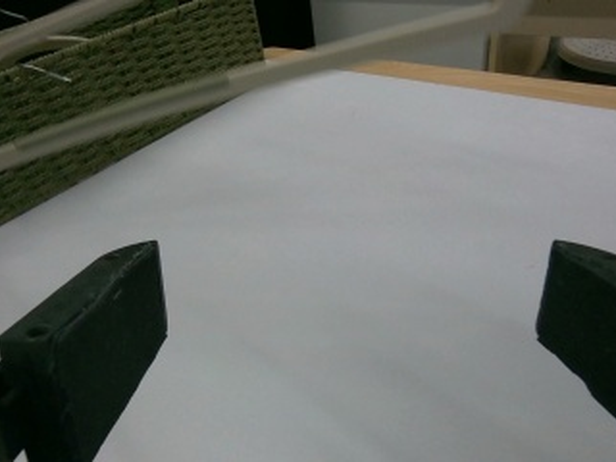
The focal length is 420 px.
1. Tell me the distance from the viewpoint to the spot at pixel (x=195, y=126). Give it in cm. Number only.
50.1
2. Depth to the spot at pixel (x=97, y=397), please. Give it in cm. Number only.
6.9
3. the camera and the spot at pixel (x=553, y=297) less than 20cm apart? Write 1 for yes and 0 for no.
1
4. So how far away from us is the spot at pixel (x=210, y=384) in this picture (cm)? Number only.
23.2
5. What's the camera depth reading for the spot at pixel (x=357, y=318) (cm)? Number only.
24.7
